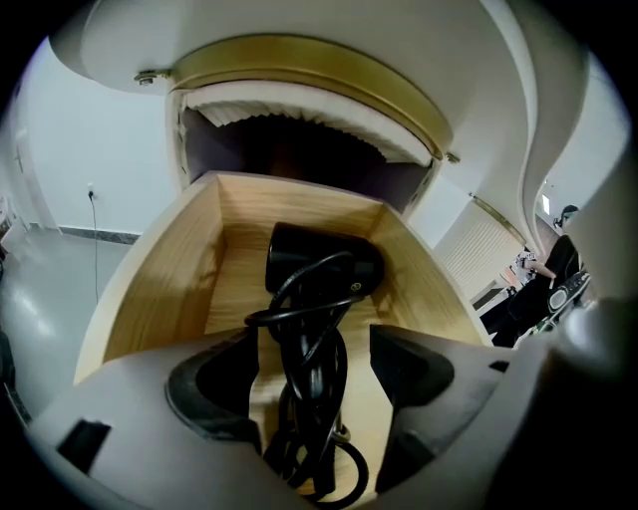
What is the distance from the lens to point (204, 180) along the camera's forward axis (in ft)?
0.38

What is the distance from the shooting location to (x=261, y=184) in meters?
0.14

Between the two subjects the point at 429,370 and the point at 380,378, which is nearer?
the point at 429,370

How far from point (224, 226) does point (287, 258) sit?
0.10m

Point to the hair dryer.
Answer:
[322,266]

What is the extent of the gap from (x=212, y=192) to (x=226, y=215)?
0.04m

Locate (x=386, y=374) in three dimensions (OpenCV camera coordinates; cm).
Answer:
(3.7, 6.6, 6.7)

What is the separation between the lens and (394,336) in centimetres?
6.6

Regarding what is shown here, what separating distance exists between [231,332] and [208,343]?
0.02 m

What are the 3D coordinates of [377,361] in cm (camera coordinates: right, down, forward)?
(3.4, 6.3, 7.6)

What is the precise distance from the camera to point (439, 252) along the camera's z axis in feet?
1.70

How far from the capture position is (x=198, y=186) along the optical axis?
0.10 meters

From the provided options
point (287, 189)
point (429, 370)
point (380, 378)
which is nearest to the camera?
point (429, 370)

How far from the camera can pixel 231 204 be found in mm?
151

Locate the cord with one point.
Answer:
(298,398)

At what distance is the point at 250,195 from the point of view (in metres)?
0.15

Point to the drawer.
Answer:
(164, 290)

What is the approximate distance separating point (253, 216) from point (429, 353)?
0.19 m

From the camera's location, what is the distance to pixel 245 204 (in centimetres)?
15.4
